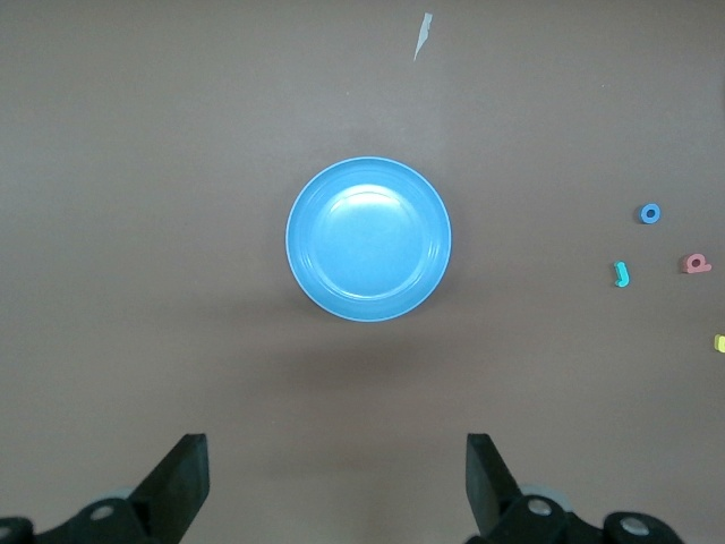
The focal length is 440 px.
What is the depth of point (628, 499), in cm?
61.5
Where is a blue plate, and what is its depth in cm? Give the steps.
Pixel: (368, 226)
Opposite edges: (368, 156), (368, 321)
Apparent size = 321 - 156 = 165 px
True size: about 19.6 cm
Distance from the camera = focal length * true size / apparent size = 440 * 19.6 / 165 = 52.3 cm
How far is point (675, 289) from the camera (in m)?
0.573
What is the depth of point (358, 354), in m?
0.571
